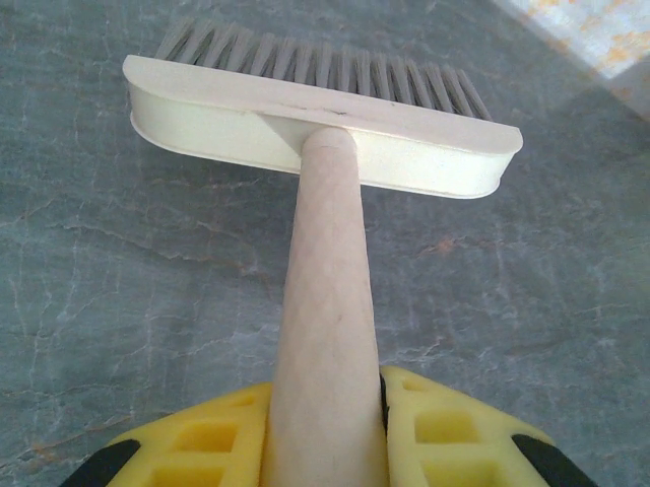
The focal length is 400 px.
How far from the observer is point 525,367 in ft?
1.023

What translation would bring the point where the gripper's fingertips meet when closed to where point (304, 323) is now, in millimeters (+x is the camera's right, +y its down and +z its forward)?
(-5, -18, -7)

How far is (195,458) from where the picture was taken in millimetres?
66

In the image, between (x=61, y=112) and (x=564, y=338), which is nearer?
(x=61, y=112)

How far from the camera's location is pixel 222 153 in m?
0.152

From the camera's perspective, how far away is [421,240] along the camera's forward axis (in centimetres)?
29.9

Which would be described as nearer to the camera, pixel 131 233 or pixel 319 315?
pixel 319 315

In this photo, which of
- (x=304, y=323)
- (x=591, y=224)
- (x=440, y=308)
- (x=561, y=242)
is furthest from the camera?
(x=591, y=224)

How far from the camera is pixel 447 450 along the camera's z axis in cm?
6.2

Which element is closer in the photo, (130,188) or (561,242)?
(130,188)

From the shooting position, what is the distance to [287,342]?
8.6 cm

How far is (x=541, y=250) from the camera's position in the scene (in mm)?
367

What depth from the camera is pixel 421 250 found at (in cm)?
29.6

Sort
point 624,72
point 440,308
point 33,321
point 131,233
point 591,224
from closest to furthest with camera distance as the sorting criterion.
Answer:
1. point 33,321
2. point 131,233
3. point 440,308
4. point 591,224
5. point 624,72

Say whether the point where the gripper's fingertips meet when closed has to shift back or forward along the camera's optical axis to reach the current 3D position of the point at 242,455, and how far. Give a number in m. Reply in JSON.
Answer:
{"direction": "back", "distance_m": 0.028}

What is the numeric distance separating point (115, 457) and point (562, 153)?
49.9 cm

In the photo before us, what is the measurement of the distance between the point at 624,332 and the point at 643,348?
0.031 metres

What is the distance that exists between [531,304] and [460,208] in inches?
4.06

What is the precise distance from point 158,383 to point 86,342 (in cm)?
3.8

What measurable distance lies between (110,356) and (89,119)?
0.410ft

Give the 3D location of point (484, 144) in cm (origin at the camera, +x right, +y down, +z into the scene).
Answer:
(6.3, -3.8, 15.2)

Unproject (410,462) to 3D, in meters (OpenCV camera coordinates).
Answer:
(0.014, 0.033, 0.061)

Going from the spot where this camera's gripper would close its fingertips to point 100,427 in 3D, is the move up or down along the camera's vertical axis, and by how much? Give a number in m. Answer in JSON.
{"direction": "down", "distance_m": 0.046}

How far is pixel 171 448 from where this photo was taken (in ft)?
0.234

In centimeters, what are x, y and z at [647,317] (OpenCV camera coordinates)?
(34.9, 7.7, 42.2)

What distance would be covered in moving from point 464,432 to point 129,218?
190mm

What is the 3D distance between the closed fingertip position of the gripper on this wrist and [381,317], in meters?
0.173
